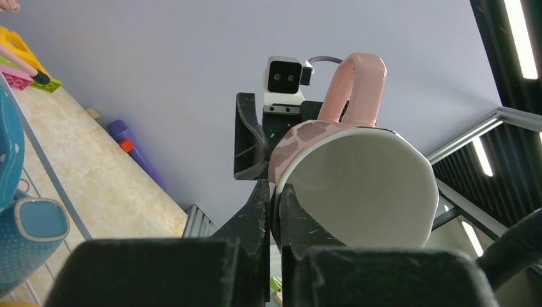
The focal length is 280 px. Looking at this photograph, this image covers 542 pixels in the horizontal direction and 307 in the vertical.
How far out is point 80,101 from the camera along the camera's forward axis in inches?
27.60

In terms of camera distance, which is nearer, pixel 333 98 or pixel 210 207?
pixel 333 98

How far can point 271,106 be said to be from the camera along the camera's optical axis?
0.344m

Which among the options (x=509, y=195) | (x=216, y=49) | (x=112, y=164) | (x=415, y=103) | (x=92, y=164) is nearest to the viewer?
(x=92, y=164)

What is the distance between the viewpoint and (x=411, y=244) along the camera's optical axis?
0.141 m

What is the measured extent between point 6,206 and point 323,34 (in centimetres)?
69.3

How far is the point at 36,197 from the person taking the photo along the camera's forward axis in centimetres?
28.3

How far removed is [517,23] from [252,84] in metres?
2.141

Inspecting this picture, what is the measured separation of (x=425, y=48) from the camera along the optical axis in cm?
75.2

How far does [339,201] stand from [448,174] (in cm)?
502.7

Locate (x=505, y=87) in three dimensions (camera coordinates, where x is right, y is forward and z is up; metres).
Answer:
(1.947, 2.312, 0.561)

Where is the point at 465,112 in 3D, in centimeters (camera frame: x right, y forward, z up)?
(58.3, 83.9, 12.5)

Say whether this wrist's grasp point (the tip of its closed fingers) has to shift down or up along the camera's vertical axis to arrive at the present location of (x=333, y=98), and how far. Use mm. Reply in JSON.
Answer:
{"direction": "up", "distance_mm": 51}

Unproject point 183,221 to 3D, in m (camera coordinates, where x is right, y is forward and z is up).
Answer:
(-0.248, 0.739, -0.183)

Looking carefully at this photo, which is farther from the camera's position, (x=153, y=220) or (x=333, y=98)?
(x=153, y=220)

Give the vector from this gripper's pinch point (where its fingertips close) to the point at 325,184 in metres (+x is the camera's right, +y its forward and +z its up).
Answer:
(0.033, 0.035, -0.001)

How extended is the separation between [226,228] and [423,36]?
0.846 meters

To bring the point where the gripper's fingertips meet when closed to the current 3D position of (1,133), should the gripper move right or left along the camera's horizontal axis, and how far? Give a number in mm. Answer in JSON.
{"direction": "left", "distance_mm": 225}

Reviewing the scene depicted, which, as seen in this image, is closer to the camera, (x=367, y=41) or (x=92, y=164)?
(x=92, y=164)

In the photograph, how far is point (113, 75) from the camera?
2.264ft

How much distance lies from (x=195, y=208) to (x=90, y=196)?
0.350 meters

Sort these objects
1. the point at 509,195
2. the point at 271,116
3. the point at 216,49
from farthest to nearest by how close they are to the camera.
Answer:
the point at 509,195 > the point at 216,49 > the point at 271,116

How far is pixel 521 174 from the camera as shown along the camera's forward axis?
9.755 ft

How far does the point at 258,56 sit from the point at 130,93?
0.345 m

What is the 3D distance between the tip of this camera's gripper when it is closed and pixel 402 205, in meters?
0.070

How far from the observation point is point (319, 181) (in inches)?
7.26

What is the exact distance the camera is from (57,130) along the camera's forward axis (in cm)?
53.4
